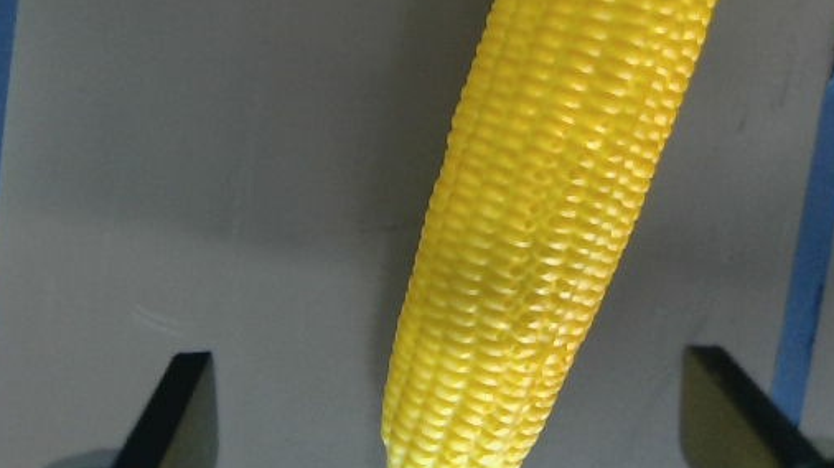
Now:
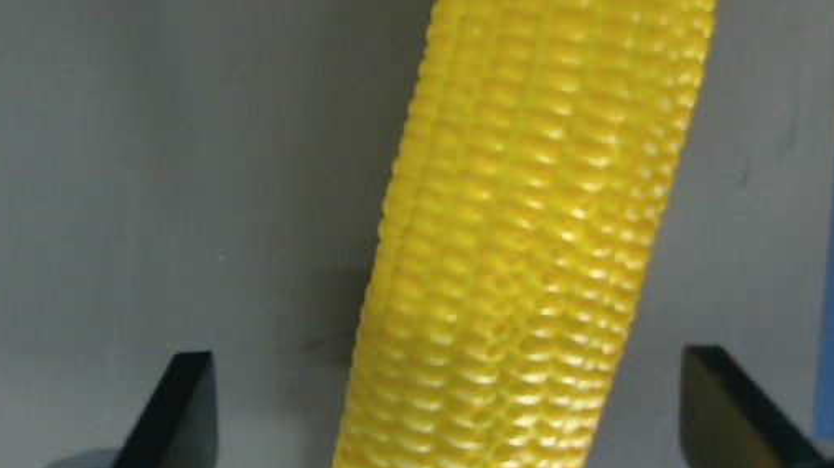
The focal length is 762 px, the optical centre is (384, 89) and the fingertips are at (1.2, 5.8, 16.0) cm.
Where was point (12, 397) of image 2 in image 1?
[158, 251]
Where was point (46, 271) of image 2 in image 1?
[189, 159]
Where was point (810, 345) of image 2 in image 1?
[785, 262]
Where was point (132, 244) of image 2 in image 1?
[254, 143]
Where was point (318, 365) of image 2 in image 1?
[391, 242]
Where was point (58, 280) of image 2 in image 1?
[197, 167]
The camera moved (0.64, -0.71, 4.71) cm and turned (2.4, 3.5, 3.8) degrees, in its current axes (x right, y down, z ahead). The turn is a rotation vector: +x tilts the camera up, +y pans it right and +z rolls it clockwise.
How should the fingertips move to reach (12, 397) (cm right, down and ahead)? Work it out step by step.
Match in image 1: (158, 251)
Lens distortion: small
Without the rotation = (158, 251) rotated by (-2.4, -3.5, -3.8) degrees = (116, 305)
Parallax in x = 116 - 12 = 104 px
Pixels from centre = 116 - 384 = -268 px
Depth = (focal length · move right - pixels from centre · move ahead) / parallax = (762 · 0.64 - (-268) · 4.71) / 104 = (487.68 - (-1262.28)) / 104 = 1749.96 / 104 = 16.8 cm
Right of the camera = (x - centre x) · depth / focal length = (12 - 384) · 16.8 / 762 = -8.2 cm
Down from the camera = (y - centre y) · depth / focal length = (397 - 89) · 16.8 / 762 = 6.8 cm
Offset = (right, down, depth) - fingertips = (-8.2, 6.8, 16.8) - (1.2, 5.8, 16.0) = (-9.4, 1.0, 0.8) cm
Between the fingers? no
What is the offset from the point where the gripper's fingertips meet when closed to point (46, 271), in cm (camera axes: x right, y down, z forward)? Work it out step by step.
Match in image 1: (189, 159)
Lens distortion: small
Without the rotation = (189, 159) rotated by (-2.4, -3.5, -3.8) degrees = (144, 208)
Parallax in x = 144 - 46 = 98 px
Pixels from centre = 144 - 384 = -240 px
Depth = (focal length · move right - pixels from centre · move ahead) / parallax = (762 · 0.64 - (-240) · 4.71) / 98 = (487.68 - (-1130.4)) / 98 = 1618.08 / 98 = 16.5 cm
Right of the camera = (x - centre x) · depth / focal length = (46 - 384) · 16.5 / 762 = -7.3 cm
Down from the camera = (y - centre y) · depth / focal length = (271 - 89) · 16.5 / 762 = 3.9 cm
Offset = (right, down, depth) - fingertips = (-7.3, 3.9, 16.5) - (1.2, 5.8, 16.0) = (-8.5, -1.9, 0.5) cm
Between the fingers? no
